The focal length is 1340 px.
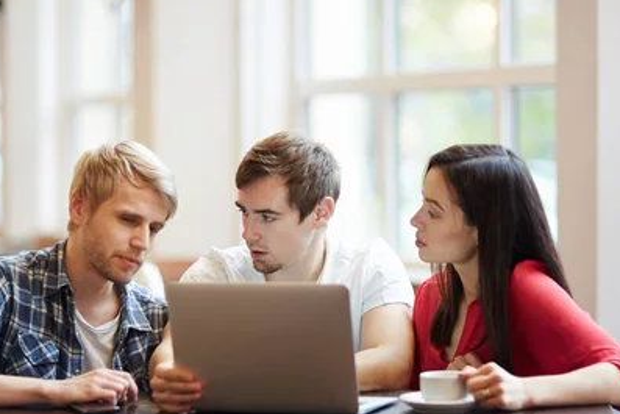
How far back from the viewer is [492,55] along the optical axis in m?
4.25

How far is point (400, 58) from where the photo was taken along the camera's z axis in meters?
4.69

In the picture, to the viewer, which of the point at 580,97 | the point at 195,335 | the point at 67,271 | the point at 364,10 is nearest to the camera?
the point at 195,335

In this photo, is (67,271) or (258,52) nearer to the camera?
(67,271)

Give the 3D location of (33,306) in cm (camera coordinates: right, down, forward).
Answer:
(-53, 19, 258)

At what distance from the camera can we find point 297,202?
2790mm

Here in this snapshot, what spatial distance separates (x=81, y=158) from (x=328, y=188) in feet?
1.75

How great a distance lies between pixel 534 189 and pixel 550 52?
5.33ft

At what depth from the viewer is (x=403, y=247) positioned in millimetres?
4658

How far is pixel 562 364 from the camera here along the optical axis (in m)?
2.34

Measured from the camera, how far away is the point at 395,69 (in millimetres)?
4691

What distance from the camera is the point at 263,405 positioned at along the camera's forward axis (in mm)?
2225

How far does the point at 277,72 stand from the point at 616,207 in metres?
1.86

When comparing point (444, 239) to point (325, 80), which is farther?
point (325, 80)

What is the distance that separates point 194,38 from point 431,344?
2.71m

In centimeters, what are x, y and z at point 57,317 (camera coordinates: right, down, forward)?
(-49, 21, 260)

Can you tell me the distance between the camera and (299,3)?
16.5 ft

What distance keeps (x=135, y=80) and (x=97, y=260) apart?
9.61 feet

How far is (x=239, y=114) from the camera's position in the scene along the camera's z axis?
5.02 m

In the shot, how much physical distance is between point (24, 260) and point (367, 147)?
231 centimetres

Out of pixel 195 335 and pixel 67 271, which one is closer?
pixel 195 335

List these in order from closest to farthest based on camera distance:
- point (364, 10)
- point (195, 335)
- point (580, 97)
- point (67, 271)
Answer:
point (195, 335)
point (67, 271)
point (580, 97)
point (364, 10)

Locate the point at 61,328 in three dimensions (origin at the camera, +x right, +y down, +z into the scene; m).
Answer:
(-0.48, 0.24, 2.60)
